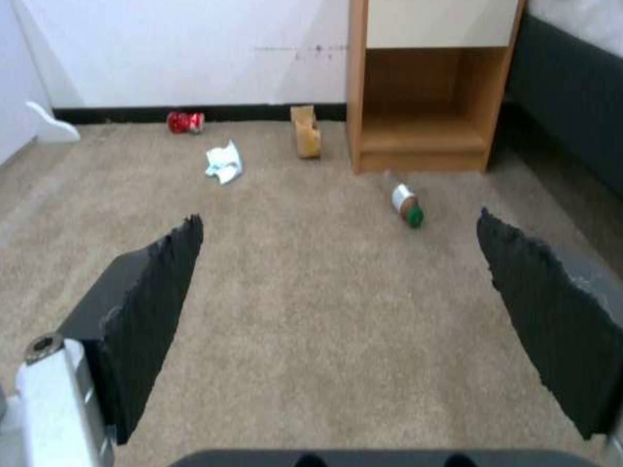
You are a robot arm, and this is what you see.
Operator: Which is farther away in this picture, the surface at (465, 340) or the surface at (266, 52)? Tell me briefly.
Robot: That's the surface at (266, 52).
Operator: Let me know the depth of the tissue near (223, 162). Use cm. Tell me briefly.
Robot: 101.3 cm from the camera.
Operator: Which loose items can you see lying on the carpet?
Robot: I can see a crushed red can, a crumpled white tissue, a brownish-yellow packet or carton, a bottle with a green end, and a curved white object by the left wall.
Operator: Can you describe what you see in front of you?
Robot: I'm looking across a beige carpeted floor in a room with white walls, with my dark gripper fingers at either side of the view. A few pieces of litter are scattered on the carpet towards the back. A wooden cabinet with a pale drawer stands against the wall, beside what looks like a bed with a dark base.
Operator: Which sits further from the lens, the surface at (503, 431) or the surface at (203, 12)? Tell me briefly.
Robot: Probably the surface at (203, 12).
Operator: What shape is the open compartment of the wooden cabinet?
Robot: Roughly rectangular, like a box
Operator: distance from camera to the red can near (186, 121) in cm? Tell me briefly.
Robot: It's 116.3 cm away.
